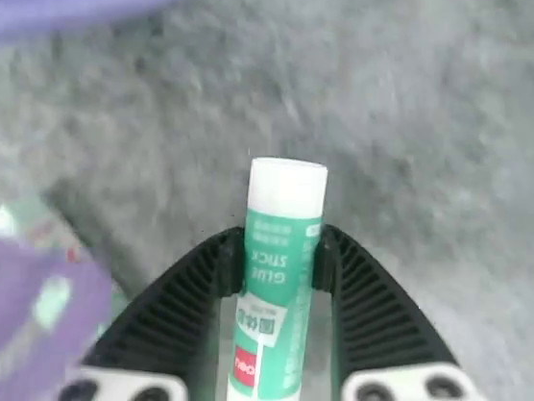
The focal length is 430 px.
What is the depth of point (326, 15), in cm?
12.7
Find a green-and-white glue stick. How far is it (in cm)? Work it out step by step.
Position in the image: (279, 257)
Edges: (243, 278), (312, 285)
Size in the image = √((312 - 243)² + (285 - 278)²) = 69 px
True size ≈ 1.9 cm
Distance = focal length × true size / size in the image = 430 × 1.9 / 69 = 11.8 cm
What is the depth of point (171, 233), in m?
0.142
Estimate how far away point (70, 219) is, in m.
0.144
